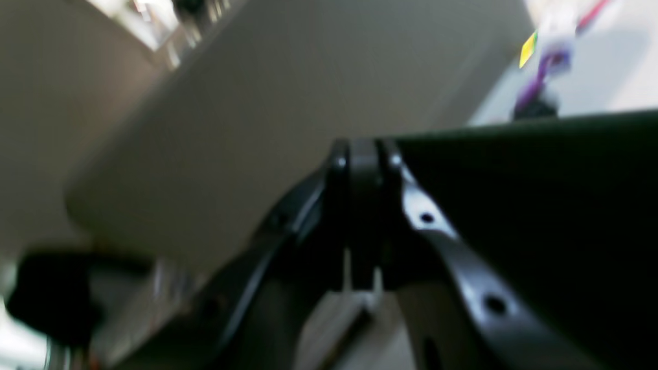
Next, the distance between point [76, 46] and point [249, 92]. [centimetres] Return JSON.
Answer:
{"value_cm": 308.3}
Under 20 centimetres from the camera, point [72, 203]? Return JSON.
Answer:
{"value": false}
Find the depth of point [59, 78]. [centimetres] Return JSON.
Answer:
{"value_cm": 280.8}
